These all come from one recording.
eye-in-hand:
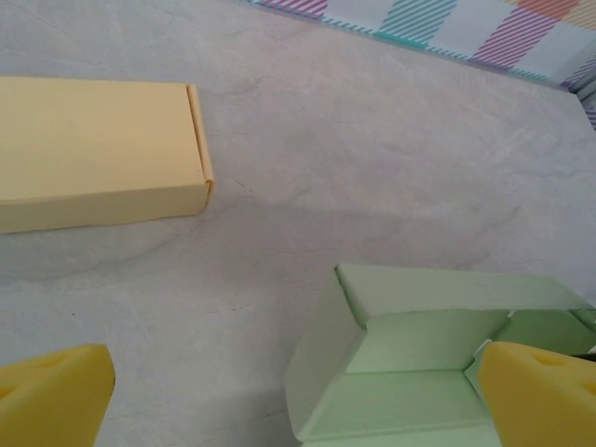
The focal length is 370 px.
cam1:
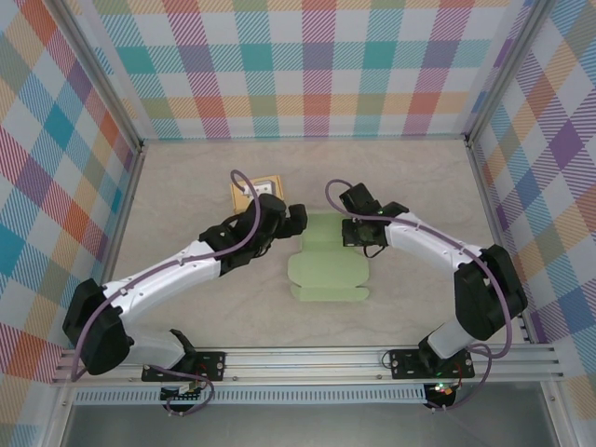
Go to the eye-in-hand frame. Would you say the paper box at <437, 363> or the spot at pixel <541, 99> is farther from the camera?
spot at pixel <541, 99>
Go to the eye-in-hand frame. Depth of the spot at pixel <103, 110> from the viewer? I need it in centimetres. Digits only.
27.9
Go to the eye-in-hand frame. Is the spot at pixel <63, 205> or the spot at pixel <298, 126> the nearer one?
spot at pixel <63, 205>
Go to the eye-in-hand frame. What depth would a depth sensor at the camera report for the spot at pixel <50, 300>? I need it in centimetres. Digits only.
25.1
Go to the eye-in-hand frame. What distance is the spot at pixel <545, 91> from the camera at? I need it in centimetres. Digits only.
60.1
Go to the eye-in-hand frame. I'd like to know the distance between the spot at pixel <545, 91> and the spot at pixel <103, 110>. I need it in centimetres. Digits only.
66.4
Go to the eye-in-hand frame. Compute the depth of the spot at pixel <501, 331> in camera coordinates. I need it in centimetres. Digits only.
23.9
